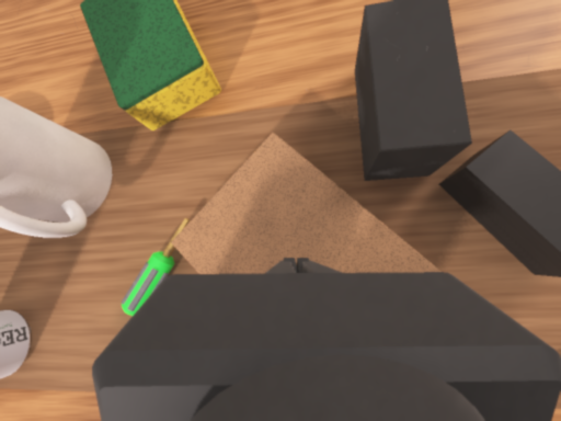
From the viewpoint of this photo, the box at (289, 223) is 18 cm away.
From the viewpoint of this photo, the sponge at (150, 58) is 20 cm away.
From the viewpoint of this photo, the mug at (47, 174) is 19 cm away.
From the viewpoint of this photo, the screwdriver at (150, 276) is 20 cm away.
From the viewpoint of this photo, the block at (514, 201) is 15 cm away.
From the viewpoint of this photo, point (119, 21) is 21 cm away.
